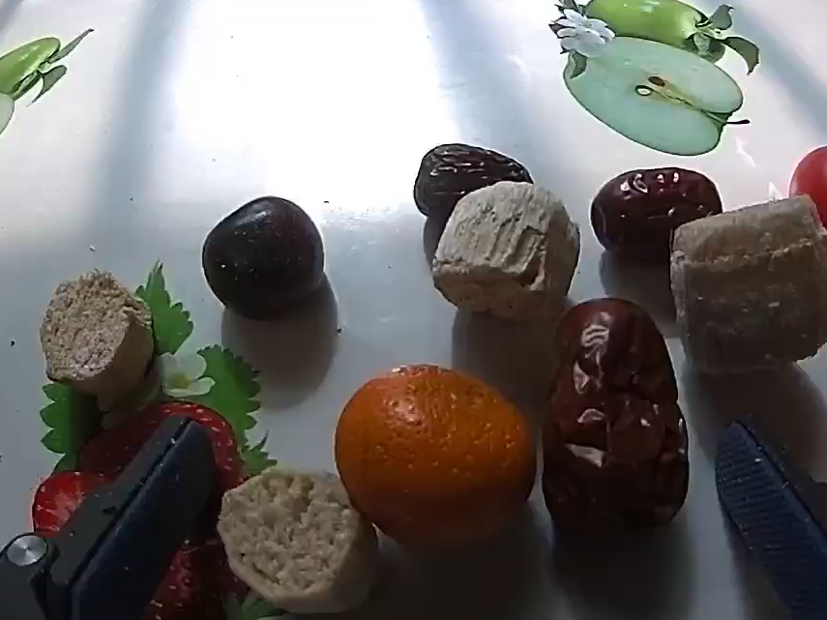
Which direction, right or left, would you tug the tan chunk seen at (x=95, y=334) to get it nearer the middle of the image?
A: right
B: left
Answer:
A
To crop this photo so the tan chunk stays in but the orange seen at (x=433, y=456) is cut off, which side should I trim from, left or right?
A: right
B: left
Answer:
A
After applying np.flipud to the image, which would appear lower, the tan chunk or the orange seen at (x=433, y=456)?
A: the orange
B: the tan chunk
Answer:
B
